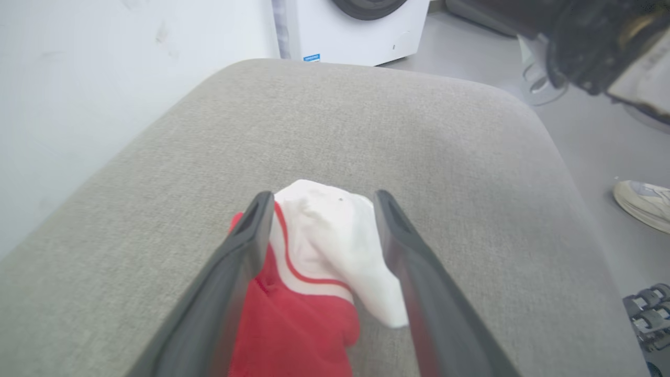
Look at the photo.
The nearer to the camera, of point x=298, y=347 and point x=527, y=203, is point x=298, y=347.
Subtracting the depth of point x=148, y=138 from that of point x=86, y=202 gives -0.074 m.
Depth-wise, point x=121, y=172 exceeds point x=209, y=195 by 0.037 m.
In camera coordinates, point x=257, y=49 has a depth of 0.853 m.
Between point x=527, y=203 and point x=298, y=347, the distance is 0.223 m.
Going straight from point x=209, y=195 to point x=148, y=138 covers 0.159 m.
